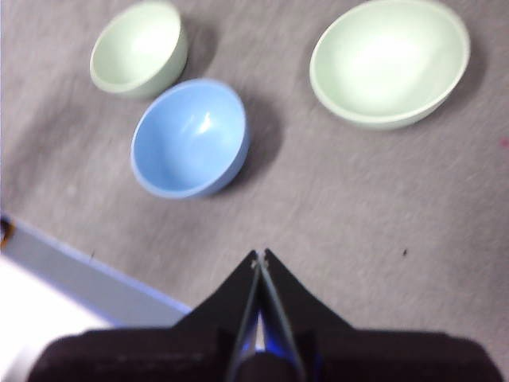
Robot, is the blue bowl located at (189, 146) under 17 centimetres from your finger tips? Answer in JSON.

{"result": false}

